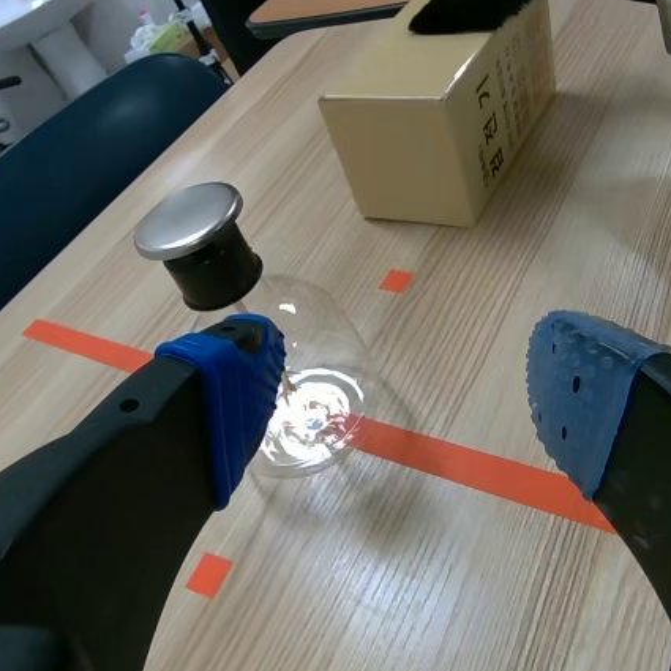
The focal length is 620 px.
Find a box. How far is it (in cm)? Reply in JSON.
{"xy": [431, 117], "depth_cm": 38.2}
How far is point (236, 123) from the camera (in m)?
0.69
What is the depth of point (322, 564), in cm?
30.0
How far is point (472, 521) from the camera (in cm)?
28.9
